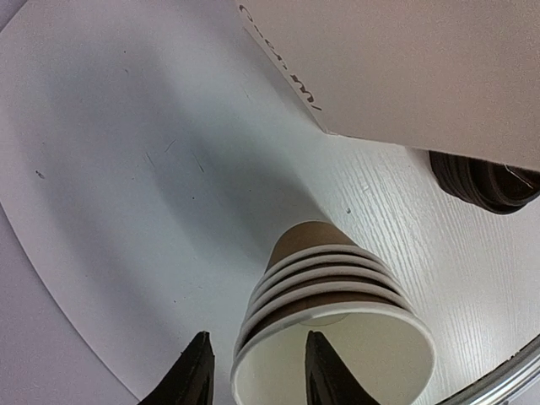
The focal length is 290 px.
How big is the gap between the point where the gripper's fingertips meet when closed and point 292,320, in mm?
16

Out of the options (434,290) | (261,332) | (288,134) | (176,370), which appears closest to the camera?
(176,370)

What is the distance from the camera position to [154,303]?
258 mm

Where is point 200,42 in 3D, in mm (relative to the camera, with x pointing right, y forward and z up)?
(-50, 206, 125)

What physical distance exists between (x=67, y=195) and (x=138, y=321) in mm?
150

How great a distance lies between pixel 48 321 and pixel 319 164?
0.349 meters

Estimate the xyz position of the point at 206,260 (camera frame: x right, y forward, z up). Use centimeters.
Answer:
(-4.9, 24.4, -5.5)

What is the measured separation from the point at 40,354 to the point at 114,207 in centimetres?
22.4

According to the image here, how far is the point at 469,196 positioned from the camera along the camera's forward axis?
170 mm

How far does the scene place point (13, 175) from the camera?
0.241 meters

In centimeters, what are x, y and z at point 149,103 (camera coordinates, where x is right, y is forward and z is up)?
(-9.3, 21.8, 7.8)

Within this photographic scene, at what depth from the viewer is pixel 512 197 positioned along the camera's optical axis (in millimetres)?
144

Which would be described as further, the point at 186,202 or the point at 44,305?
the point at 44,305

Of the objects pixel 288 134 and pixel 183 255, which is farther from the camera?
pixel 183 255

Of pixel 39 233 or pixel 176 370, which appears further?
pixel 39 233

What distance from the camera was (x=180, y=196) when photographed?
23.3 cm

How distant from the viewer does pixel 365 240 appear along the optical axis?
0.762ft

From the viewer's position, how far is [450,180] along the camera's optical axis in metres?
0.188

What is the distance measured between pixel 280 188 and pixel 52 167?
0.226 m

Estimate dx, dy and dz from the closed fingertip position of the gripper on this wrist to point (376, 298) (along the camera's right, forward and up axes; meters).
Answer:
(0.049, 0.016, 0.010)

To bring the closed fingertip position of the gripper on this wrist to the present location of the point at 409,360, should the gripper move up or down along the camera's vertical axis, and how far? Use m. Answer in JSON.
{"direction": "down", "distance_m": 0.026}

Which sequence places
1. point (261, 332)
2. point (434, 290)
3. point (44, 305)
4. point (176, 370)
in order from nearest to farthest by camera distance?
1. point (176, 370)
2. point (261, 332)
3. point (434, 290)
4. point (44, 305)

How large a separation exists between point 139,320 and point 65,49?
286 millimetres

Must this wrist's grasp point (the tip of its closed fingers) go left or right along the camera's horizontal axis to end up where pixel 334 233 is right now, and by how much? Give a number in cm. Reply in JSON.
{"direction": "right", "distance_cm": 5.4}

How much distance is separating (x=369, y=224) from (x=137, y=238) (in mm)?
205

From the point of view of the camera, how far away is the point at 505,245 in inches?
8.87

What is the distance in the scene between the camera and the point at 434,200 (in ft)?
0.726
